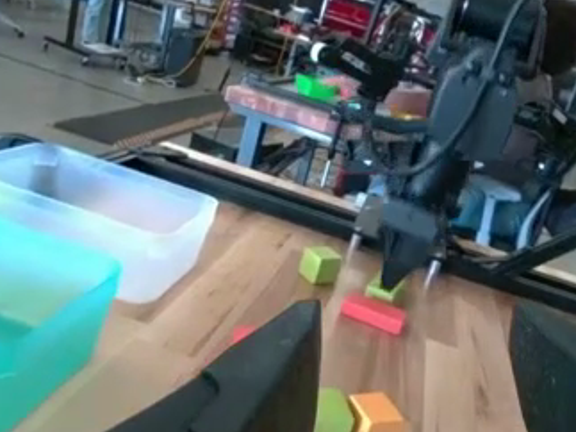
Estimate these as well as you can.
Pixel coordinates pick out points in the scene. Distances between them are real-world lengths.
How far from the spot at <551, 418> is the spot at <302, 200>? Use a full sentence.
A string stretched from the spot at <302, 200> to the spot at <551, 418> would measure 72.9 cm.
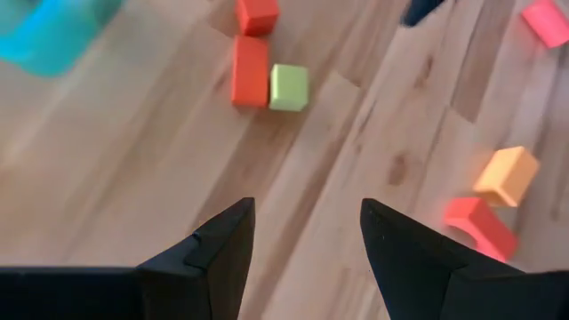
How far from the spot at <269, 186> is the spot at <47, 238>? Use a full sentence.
A string stretched from the spot at <47, 238> to the spot at <269, 186> would measure 16.4 cm.
